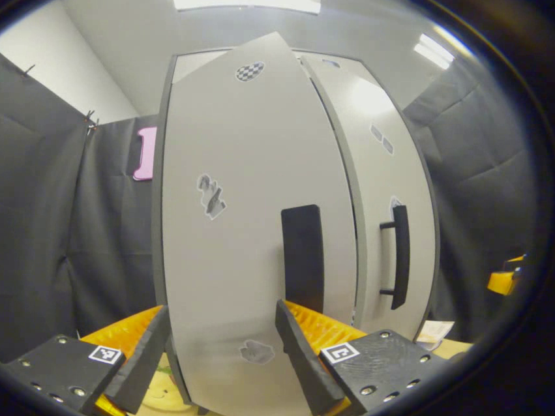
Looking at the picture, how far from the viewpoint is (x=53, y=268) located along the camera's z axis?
18.83 inches

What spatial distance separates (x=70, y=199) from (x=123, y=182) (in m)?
0.33

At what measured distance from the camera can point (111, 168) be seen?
0.88 meters

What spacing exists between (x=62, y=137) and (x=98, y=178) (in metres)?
0.37

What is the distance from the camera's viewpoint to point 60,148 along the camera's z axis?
595 millimetres

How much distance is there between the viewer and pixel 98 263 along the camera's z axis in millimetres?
706

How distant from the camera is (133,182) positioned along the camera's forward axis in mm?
899

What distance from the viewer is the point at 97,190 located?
805 mm

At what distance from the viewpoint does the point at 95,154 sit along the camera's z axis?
2.717 ft

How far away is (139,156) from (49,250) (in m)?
0.77

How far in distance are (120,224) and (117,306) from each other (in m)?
0.49

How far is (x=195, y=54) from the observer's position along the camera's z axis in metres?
0.40

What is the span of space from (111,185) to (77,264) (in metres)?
0.53

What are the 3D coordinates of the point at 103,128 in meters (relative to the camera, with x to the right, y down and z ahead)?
(-1.073, -0.598, 0.896)

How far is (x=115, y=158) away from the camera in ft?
2.95

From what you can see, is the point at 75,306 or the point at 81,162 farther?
the point at 81,162

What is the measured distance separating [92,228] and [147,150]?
588mm

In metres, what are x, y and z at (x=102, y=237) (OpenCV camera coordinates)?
(-0.853, 0.180, 0.755)

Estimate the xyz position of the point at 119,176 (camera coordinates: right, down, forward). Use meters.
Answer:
(-0.848, -0.200, 0.882)
